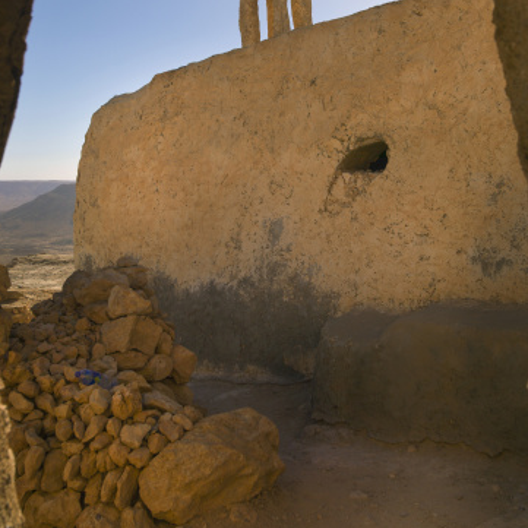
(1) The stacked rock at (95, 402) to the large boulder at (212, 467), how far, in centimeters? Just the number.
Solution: 54.8
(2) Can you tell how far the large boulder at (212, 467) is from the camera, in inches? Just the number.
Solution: 110.4
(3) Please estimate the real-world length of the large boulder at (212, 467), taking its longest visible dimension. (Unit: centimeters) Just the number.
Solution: 61.7
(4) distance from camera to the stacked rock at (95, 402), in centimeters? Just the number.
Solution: 288.6
